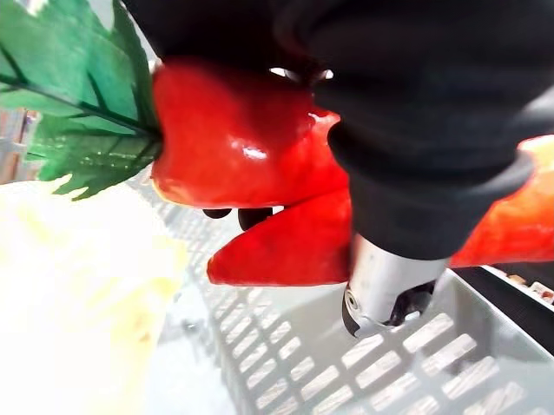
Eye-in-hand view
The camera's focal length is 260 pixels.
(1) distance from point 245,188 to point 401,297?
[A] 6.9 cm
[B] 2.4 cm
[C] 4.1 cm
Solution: A
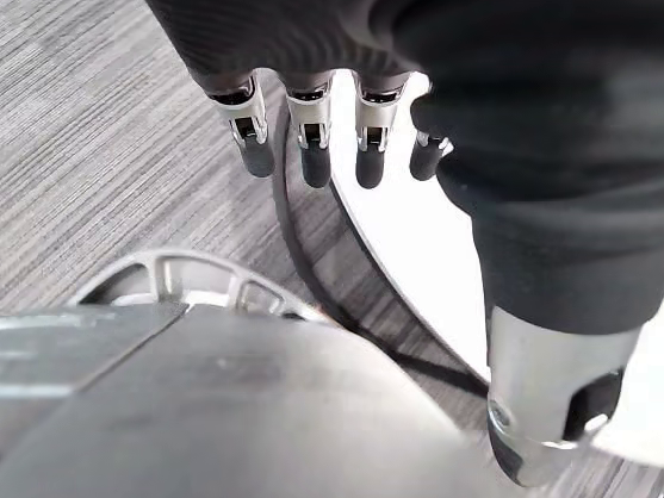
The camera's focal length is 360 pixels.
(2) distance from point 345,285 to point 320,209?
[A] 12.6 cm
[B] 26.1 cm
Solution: A
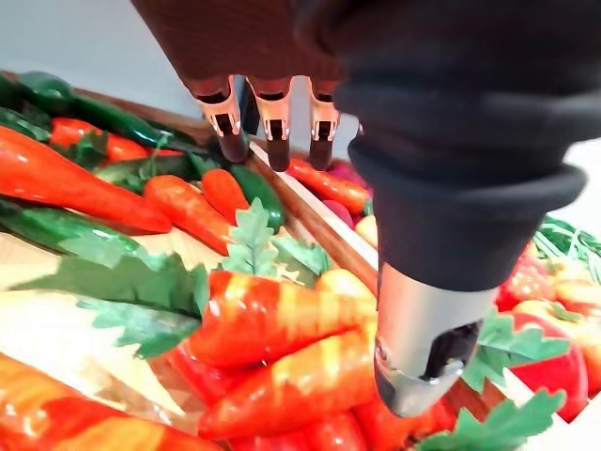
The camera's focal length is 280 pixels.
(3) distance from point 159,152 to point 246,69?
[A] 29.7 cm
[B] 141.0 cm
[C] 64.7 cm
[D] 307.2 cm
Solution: A
